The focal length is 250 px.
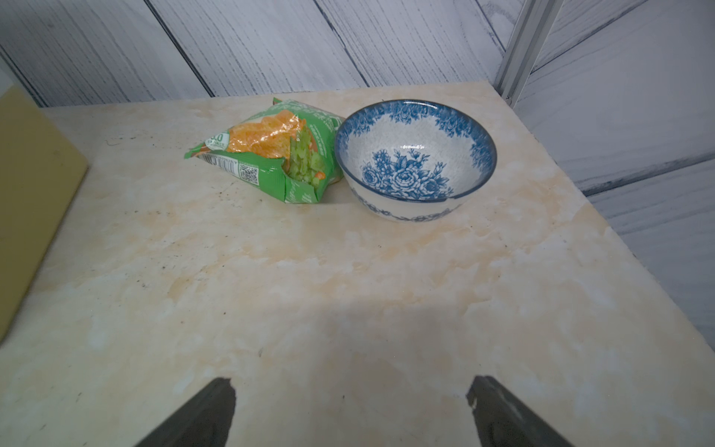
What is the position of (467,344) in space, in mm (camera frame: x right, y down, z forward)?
(72, 63, 158)

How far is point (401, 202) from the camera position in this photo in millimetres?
163

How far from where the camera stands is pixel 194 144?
10.95 inches

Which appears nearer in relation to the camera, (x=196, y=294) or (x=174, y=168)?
(x=196, y=294)

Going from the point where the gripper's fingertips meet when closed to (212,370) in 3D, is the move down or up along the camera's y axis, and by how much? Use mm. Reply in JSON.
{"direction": "down", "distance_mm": 24}

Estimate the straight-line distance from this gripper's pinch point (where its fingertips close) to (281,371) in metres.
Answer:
0.075

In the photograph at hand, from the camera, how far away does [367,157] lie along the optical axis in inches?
8.86

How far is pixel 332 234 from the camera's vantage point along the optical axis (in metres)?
0.206

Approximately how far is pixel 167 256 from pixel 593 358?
0.303 m

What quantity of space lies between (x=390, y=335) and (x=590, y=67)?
0.347 metres

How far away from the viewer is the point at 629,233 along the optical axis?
24.9cm

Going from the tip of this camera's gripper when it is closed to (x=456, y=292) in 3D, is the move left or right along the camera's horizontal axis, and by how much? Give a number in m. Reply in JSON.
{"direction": "right", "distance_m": 0.073}

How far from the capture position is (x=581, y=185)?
0.954 ft

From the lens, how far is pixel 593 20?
26.5cm

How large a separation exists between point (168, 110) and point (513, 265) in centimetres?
41.7

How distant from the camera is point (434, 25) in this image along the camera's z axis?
32.0 centimetres

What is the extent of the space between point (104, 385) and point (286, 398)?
110 millimetres

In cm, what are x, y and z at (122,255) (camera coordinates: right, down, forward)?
(-18.4, 1.3, 19.8)

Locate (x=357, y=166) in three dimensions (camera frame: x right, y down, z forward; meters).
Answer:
(0.004, -0.057, 0.215)

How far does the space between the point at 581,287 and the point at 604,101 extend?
21.2cm

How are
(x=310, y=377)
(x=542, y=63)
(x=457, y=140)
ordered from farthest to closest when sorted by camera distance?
(x=542, y=63) > (x=457, y=140) > (x=310, y=377)

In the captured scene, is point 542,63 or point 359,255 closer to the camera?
point 359,255

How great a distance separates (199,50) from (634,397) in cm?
50.1

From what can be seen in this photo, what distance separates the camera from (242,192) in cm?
23.4

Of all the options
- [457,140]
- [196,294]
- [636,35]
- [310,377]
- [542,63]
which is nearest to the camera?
[310,377]

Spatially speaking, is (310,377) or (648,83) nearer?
(310,377)

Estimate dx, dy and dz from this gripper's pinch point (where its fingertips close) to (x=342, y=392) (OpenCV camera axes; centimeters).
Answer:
(-0.7, 3.3, 4.9)
